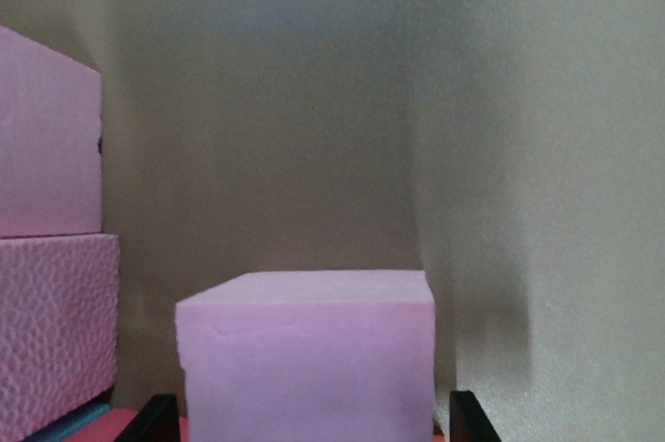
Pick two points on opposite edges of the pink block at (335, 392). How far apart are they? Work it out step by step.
True span: about 6.0 cm
Edges: (186, 392), (433, 392)
Span in the image = 433 - 186 = 247 px
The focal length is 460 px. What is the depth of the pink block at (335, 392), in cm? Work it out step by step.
Depth = focal length * true span / span in the image = 460 * 6.0 / 247 = 11.2 cm
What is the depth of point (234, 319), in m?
0.111
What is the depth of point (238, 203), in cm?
17.2
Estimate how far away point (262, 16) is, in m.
0.168
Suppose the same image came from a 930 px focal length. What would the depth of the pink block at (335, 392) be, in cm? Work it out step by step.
Depth = focal length * true span / span in the image = 930 * 6.0 / 247 = 22.6 cm
